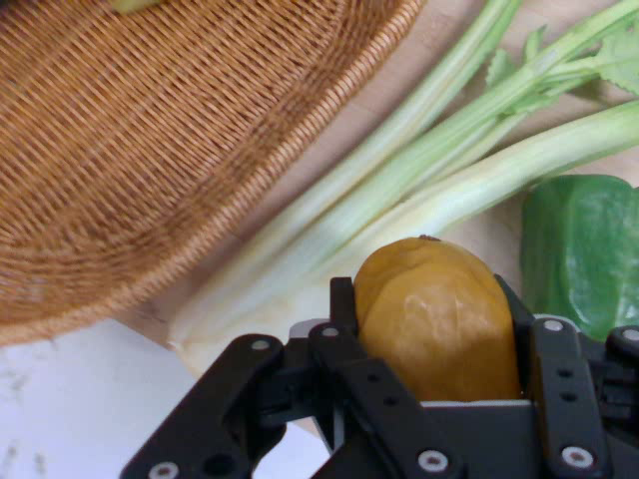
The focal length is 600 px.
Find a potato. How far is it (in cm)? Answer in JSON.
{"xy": [439, 323], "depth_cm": 15.3}
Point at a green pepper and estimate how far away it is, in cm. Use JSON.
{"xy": [584, 249], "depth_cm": 26.0}
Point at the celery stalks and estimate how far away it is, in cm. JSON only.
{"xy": [438, 166], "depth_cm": 30.5}
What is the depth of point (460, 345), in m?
0.152
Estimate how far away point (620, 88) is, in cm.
30.9
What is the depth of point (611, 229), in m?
0.258
